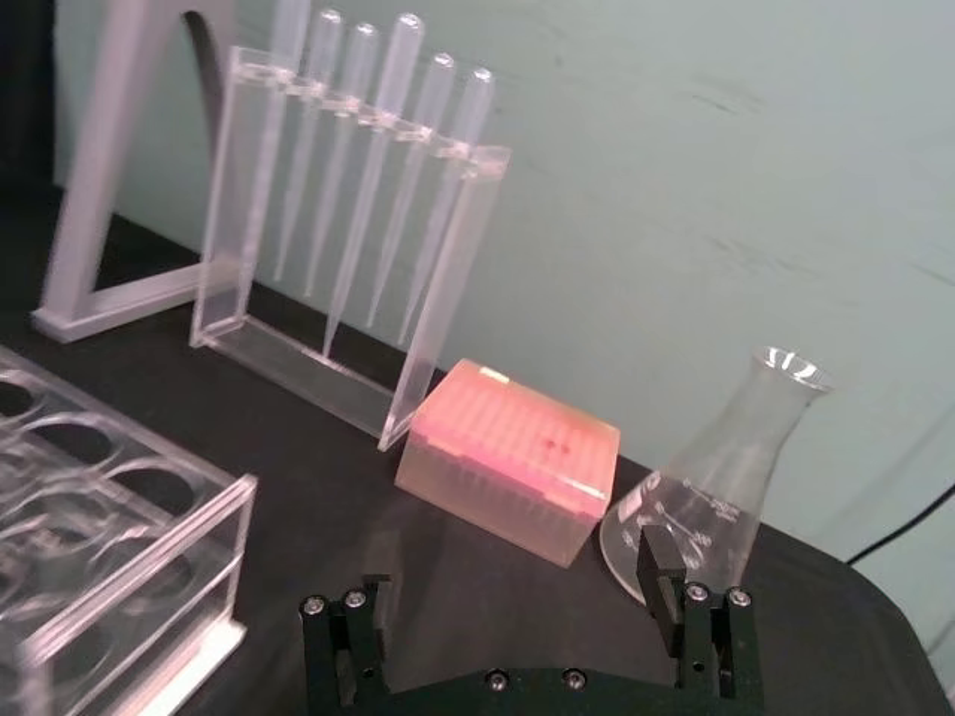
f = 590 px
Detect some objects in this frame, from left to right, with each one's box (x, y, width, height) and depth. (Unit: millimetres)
- white plastic stand: [33, 0, 200, 342]; 304 mm
- clear pipette stand: [191, 3, 319, 446]; 758 mm
- clear plastic pipette: [240, 0, 70, 304]; 345 mm
- clear plastic pipette: [273, 9, 69, 271]; 307 mm
- clear plastic pipette: [304, 24, 74, 273]; 303 mm
- clear plastic pipette: [322, 13, 102, 344]; 291 mm
- clear plastic pipette: [367, 54, 88, 273]; 304 mm
- pink pipette tip box: [395, 361, 226, 206]; 310 mm
- clear plastic pipette: [398, 69, 96, 274]; 295 mm
- glass conical flask: [600, 348, 231, 253]; 298 mm

